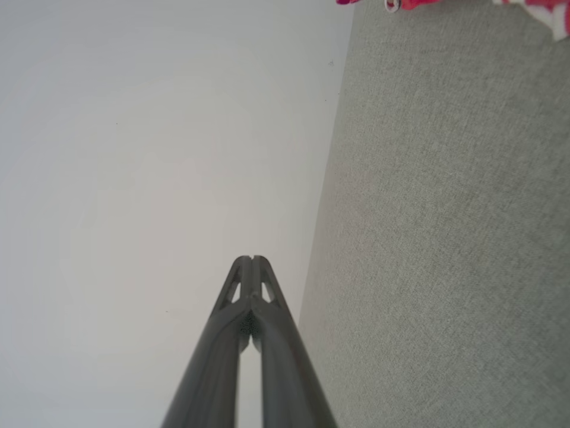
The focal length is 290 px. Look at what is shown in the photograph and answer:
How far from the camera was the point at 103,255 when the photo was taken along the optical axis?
55.1 cm

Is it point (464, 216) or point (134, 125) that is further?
point (134, 125)

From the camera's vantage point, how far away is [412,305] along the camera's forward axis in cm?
20.5

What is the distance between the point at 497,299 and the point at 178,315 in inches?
24.93

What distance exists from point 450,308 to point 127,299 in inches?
24.70

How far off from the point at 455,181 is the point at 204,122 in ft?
1.403

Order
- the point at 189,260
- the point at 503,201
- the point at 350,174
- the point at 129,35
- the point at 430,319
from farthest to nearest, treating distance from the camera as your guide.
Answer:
the point at 189,260 → the point at 129,35 → the point at 350,174 → the point at 430,319 → the point at 503,201

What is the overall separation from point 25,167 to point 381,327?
23.29 inches

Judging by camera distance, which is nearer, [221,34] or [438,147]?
[438,147]

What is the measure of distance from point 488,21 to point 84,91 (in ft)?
1.720

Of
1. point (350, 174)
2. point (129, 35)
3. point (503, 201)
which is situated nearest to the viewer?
point (503, 201)

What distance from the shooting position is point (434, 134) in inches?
7.25

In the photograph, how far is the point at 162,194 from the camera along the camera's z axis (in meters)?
0.529

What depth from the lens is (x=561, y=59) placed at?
0.377 ft

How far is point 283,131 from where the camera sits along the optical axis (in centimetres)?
53.6

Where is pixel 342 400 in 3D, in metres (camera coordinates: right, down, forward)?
(0.063, 0.204, 0.327)

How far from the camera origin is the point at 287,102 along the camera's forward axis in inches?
20.61

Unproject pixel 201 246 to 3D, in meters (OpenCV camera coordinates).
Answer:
(-0.170, 0.066, 0.581)

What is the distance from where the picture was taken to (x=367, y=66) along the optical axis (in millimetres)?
279

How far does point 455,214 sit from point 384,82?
130 mm

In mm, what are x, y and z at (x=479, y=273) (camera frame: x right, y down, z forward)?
(95, 29, 154)

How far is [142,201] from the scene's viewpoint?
0.530 metres

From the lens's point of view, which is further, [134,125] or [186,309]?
[186,309]
